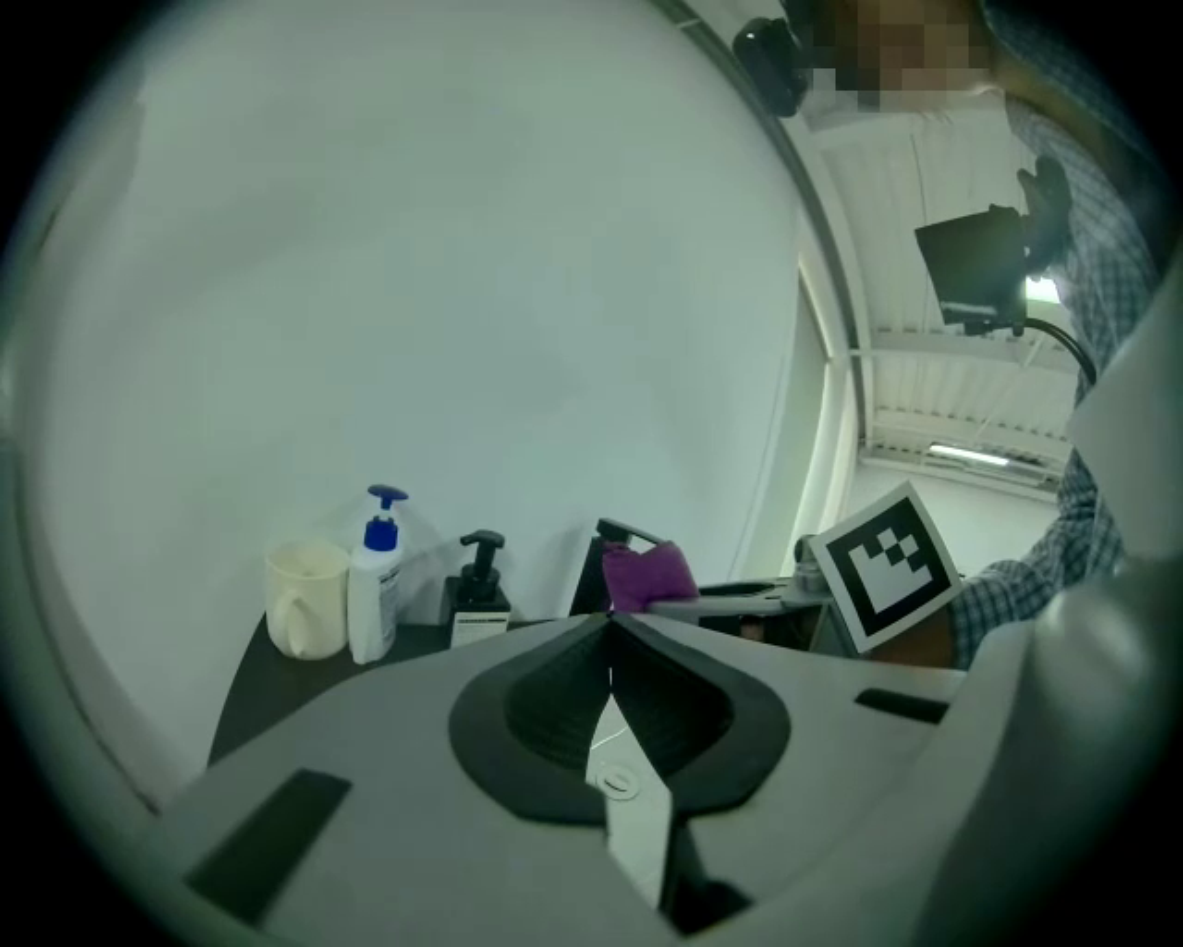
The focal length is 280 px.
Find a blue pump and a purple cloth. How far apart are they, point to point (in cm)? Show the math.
Blue pump: at (379, 531), depth ≈ 22.7 cm
Purple cloth: at (647, 578), depth ≈ 20.4 cm
Difference across the image ≈ 24.9 cm
Depth difference = 22.7 - 20.4 = 2.3 cm
Total distance = sqrt(difference across the image^2 + depth difference^2) = sqrt(24.9^2 + 2.3^2) = 25.0 cm
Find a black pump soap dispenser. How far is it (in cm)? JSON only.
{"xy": [474, 600], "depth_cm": 30.9}
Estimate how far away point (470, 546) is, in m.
0.339
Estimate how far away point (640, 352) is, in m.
0.449
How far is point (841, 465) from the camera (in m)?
2.584
